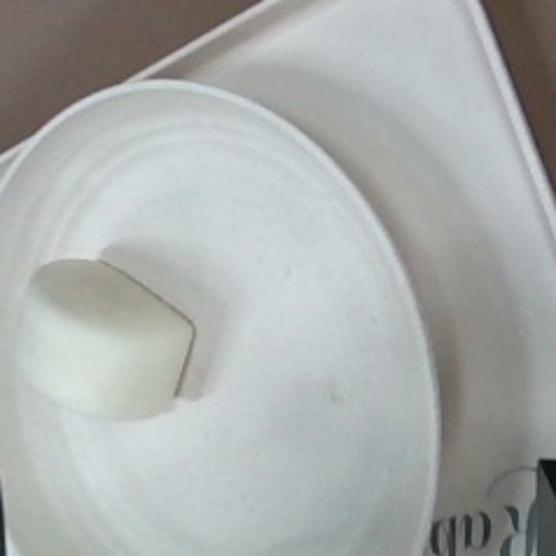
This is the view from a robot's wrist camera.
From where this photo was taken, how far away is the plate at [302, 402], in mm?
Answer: The camera is 286 mm from the plate at [302, 402].
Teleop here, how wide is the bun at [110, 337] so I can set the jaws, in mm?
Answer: About 53 mm, judging by the image.
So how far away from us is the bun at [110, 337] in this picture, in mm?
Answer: The bun at [110, 337] sits about 275 mm away.
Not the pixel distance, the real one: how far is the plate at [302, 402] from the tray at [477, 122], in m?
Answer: Around 0.106 m, point to point.
